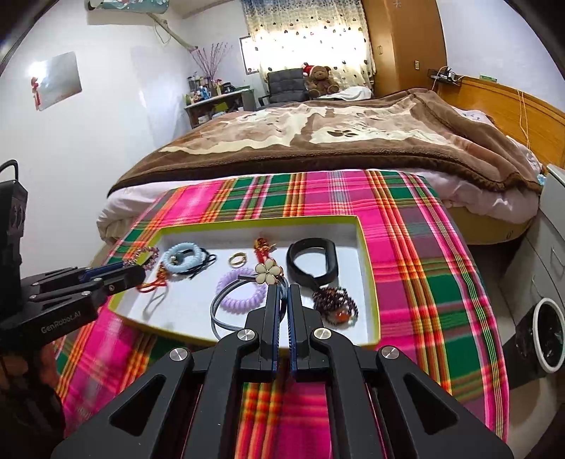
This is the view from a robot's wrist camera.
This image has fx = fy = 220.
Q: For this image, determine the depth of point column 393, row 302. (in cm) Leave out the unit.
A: 18.2
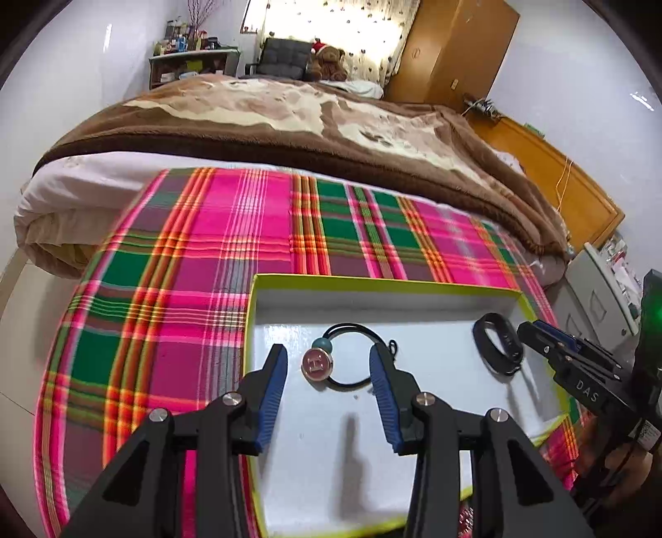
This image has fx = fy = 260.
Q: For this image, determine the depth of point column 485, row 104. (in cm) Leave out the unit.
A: 124.2
